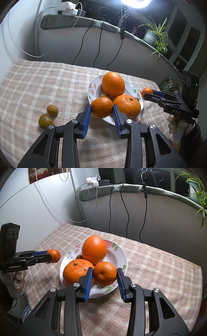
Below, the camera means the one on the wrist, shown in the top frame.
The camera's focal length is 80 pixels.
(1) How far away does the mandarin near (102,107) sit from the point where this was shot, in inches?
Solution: 4.5 in
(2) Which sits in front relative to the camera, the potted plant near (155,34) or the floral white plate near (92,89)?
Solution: the floral white plate
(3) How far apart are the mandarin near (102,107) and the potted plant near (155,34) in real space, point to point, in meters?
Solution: 0.613 m
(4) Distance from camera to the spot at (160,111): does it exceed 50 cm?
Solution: nope
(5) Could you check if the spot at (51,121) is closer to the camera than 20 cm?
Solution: yep
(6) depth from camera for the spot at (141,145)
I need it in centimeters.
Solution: 4.4 cm
